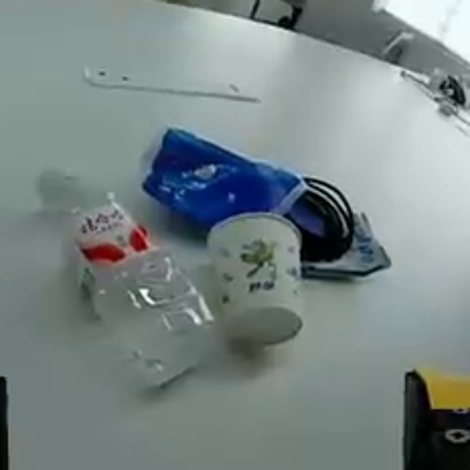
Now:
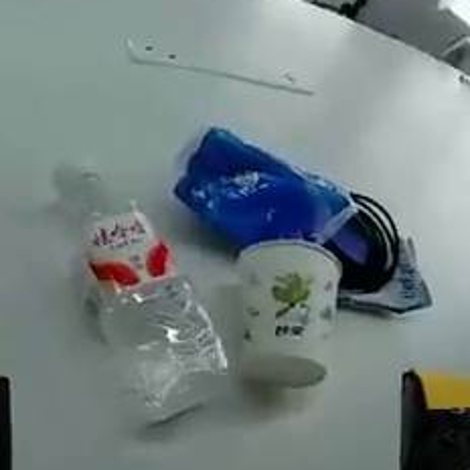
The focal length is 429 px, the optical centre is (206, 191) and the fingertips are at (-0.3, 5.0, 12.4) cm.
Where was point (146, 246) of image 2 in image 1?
[127, 228]
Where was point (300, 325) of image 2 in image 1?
[271, 280]
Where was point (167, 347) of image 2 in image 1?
[158, 312]
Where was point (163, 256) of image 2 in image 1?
[142, 235]
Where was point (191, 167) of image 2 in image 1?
[156, 165]
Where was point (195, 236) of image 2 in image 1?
[167, 225]
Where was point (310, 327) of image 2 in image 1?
[280, 282]
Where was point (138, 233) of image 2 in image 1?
[118, 219]
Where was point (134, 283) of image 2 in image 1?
[121, 258]
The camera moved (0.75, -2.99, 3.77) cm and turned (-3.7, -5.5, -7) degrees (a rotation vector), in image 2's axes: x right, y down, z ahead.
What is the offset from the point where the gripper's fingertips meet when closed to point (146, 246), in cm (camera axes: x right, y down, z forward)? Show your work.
In image 1: (127, 228)
Lens distortion: small
Corrected for the turn = (127, 228) rotated by (3.7, 5.5, 7) degrees = (167, 193)
Parallax in y = 193 - 246 = -53 px
Pixels from centre = 193 - 191 = 2 px
Depth = (focal length · move down - pixels from centre · move ahead) / parallax = (429 · (-2.99) - 2 · 3.77) / (-53) = (-1282.71 - 7.54) / (-53) = -1290.25 / (-53) = 24.3 cm
Right of the camera = (x - centre x) · depth / focal length = (146 - 206) · 24.3 / 429 = -3.4 cm
Down from the camera = (y - centre y) · depth / focal length = (246 - 191) · 24.3 / 429 = 3.1 cm
From the fingertips = (right, down, depth) - fingertips = (-3.4, 3.1, 24.3) - (-0.3, 5.0, 12.4) = (-3.1, -1.9, 11.9) cm
Between the fingers? no
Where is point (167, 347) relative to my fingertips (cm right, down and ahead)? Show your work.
In image 1: (158, 312)
Lens distortion: small
Corrected for the turn = (158, 312) rotated by (3.7, 5.5, 7) degrees = (187, 278)
Parallax in y = 278 - 347 = -69 px
Pixels from centre = 278 - 191 = 87 px
Depth = (focal length · move down - pixels from centre · move ahead) / parallax = (429 · (-2.99) - 87 · 3.77) / (-69) = (-1282.71 - 327.99) / (-69) = -1610.7 / (-69) = 23.3 cm
Right of the camera ≈ -2.3 cm
Down from the camera ≈ 8.9 cm
From the fingertips = (right, down, depth) - fingertips = (-2.3, 8.9, 23.3) - (-0.3, 5.0, 12.4) = (-2.0, 3.9, 10.9) cm
Between the fingers? no
